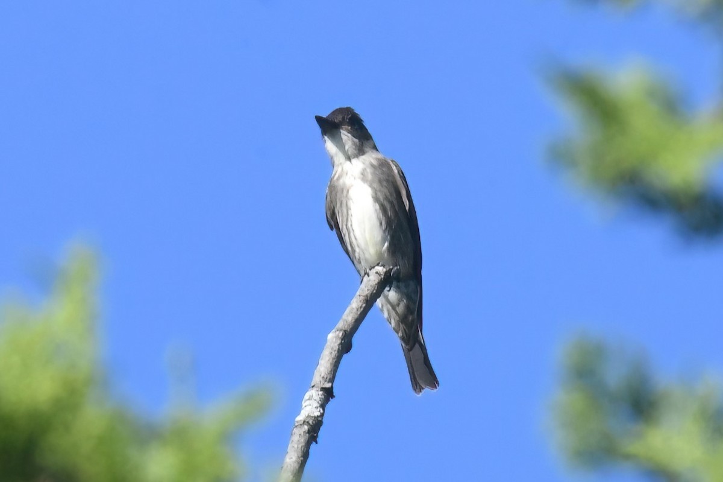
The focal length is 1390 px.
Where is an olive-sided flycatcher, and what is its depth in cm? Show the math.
Position in the image: (379, 228)
Edge pixels: (337, 109), (431, 387)
Size in the image = √((431 − 337)² + (387 − 109)²) = 293 px
True size ≈ 17.3 cm
Distance from the camera = focal length × true size / size in the image = 1390 × 17.3 / 293 = 82.1 cm
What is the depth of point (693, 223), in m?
0.399
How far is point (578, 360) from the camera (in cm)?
45.2
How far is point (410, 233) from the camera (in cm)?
82.7
